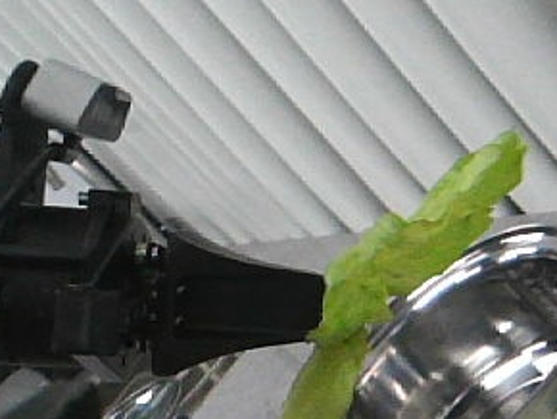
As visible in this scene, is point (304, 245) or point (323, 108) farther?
point (304, 245)

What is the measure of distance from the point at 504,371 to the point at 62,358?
373 millimetres

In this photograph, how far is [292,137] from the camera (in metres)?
1.288

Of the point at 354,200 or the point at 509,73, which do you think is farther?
the point at 354,200

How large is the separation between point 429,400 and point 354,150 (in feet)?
1.853

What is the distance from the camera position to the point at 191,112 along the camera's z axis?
1442 mm

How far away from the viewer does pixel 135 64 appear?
1.433 m

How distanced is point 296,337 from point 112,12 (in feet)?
3.370

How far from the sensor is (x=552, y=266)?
1.959 feet

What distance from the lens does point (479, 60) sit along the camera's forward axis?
850mm

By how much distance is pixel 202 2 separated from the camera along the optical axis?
1174mm

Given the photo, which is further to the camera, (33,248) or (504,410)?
(504,410)

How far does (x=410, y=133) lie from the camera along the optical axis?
1052mm

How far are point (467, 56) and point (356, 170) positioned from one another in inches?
14.49

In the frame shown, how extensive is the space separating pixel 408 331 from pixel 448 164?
39.2 centimetres

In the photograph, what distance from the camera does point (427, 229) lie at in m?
0.476

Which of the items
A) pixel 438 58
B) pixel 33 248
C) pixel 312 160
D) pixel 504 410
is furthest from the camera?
pixel 312 160

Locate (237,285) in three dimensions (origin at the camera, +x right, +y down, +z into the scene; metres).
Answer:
(-0.017, 0.031, 0.394)

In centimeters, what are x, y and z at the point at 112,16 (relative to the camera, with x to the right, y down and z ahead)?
(-22.5, -26.5, 135.7)

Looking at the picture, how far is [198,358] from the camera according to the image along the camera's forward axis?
0.393 m

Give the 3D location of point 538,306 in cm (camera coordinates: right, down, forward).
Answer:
(17.6, 6.6, 63.1)

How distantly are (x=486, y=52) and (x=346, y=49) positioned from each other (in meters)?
0.227

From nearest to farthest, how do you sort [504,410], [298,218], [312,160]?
[504,410] < [312,160] < [298,218]
